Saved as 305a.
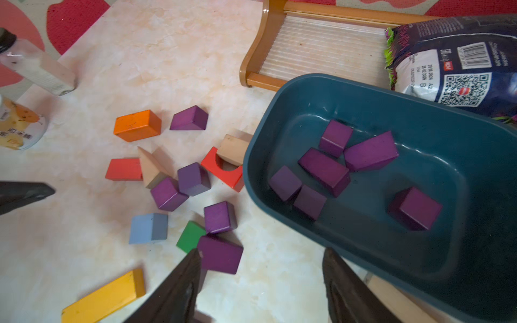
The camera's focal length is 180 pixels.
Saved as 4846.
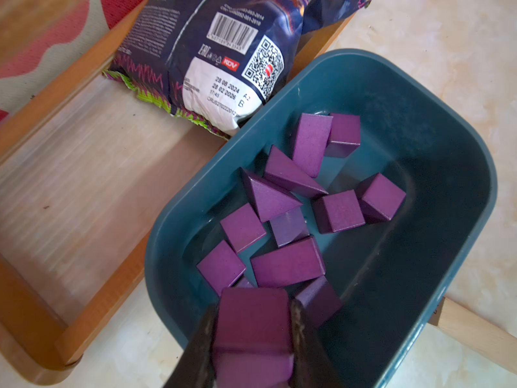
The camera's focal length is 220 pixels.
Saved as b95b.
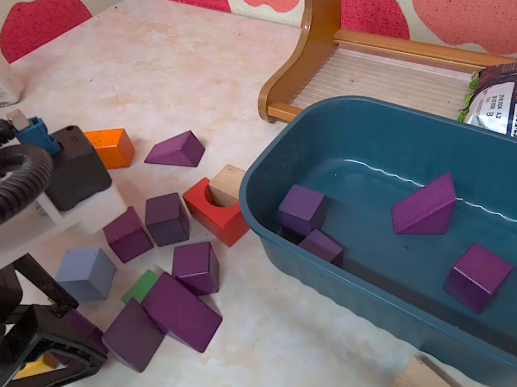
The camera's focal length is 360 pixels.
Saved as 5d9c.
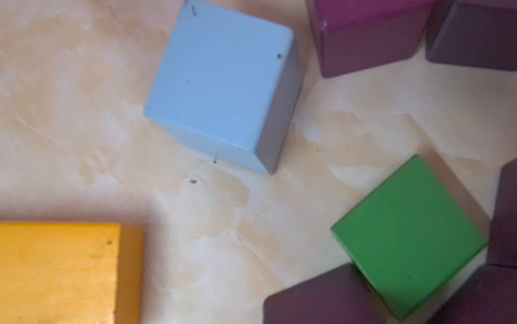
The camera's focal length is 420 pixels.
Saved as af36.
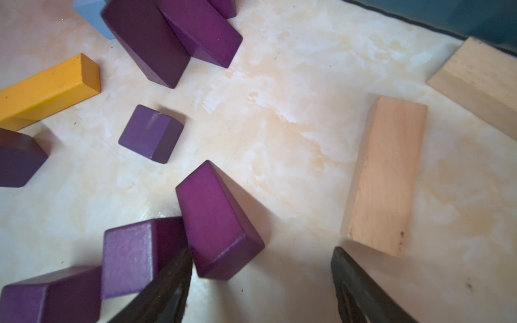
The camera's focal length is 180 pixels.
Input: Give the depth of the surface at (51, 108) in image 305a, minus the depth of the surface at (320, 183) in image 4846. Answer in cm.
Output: 14.1 centimeters.
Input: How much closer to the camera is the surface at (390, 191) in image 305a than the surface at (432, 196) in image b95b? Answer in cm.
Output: 6.3 centimeters.
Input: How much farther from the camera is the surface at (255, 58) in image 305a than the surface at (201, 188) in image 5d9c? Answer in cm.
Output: 16.2 centimeters.
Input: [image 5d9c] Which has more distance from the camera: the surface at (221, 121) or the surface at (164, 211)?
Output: The surface at (164, 211).
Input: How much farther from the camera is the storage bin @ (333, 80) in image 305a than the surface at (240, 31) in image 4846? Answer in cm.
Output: 5.3 centimeters.
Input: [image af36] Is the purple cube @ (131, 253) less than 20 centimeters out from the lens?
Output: Yes.
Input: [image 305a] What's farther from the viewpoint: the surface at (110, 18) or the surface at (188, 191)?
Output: The surface at (110, 18).
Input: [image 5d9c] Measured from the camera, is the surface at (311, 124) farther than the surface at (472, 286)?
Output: Yes.
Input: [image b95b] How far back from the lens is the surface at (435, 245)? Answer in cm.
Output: About 28.3 centimeters.
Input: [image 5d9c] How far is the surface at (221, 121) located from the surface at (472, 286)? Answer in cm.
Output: About 7.7 centimeters.
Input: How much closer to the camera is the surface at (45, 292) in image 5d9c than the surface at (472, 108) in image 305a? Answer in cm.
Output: 6.6 centimeters.
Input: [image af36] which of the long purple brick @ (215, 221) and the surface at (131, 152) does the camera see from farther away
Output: The surface at (131, 152).
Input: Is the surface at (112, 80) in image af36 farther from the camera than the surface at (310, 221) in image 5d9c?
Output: Yes.
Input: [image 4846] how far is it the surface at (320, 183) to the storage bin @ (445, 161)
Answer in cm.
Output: About 9.9 centimeters.
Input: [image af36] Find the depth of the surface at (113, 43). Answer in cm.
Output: About 16.7 centimeters.
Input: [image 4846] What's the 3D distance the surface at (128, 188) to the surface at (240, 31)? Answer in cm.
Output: About 16.3 centimeters.
